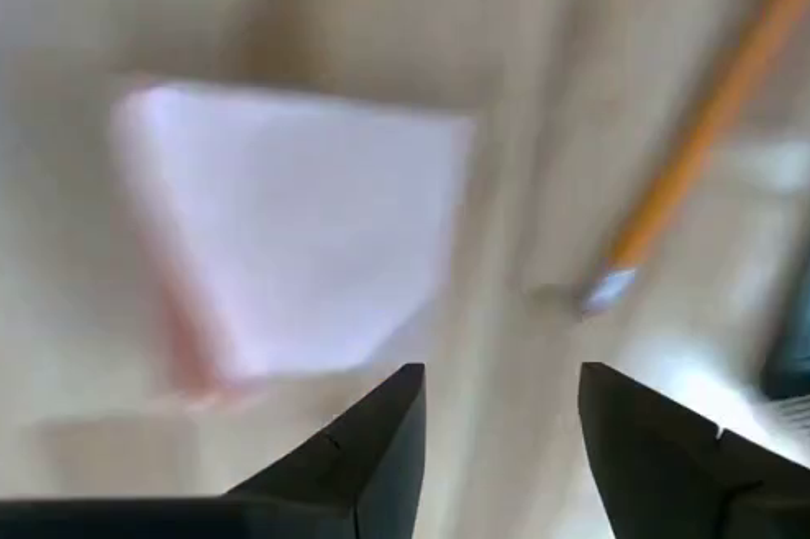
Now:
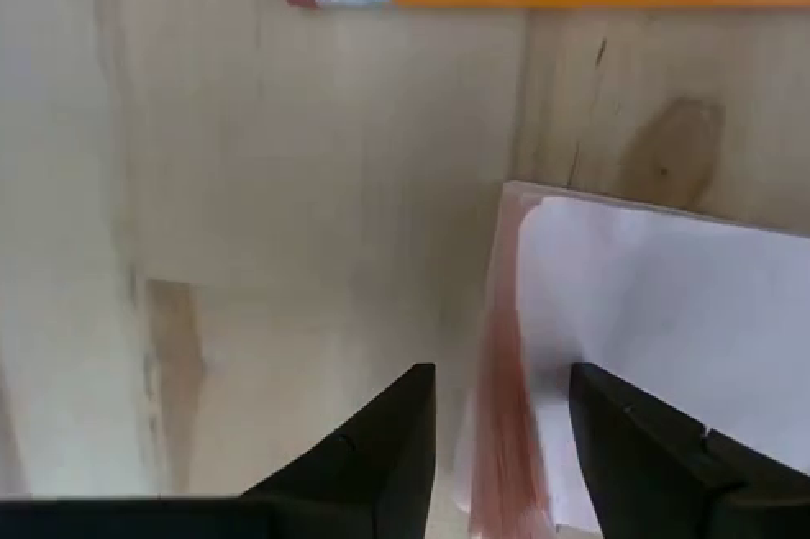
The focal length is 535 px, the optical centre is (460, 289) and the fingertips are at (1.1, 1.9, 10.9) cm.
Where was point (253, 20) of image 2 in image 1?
out of view
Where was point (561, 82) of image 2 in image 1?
out of view
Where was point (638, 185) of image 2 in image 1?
[241, 58]
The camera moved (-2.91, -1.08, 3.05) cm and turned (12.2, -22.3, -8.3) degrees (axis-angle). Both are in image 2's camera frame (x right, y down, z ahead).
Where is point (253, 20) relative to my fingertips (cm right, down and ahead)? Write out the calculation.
In image 1: out of view, so can't triangulate
Depth by eye: about 10.2 cm
Right of the camera = (x - centre x) * depth / focal length = (253 - 460) * 10.2 / 535 = -3.9 cm
Down from the camera = (y - centre y) * depth / focal length = (20 - 289) * 10.2 / 535 = -5.1 cm
From the fingertips = (right, down, depth) - fingertips = (-3.9, -5.1, 10.2) - (1.1, 1.9, 10.9) = (-5.0, -7.0, -0.7) cm
Would closing now pinch that exact spot? no
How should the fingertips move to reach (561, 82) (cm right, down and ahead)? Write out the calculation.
In image 1: out of view, so can't triangulate
Depth by eye: about 9.9 cm
Right of the camera = (x - centre x) * depth / focal length = (561 - 460) * 9.9 / 535 = 1.9 cm
Down from the camera = (y - centre y) * depth / focal length = (82 - 289) * 9.9 / 535 = -3.8 cm
From the fingertips = (right, down, depth) - fingertips = (1.9, -3.8, 9.9) - (1.1, 1.9, 10.9) = (0.8, -5.7, -1.0) cm
Would closing now pinch that exact spot? no
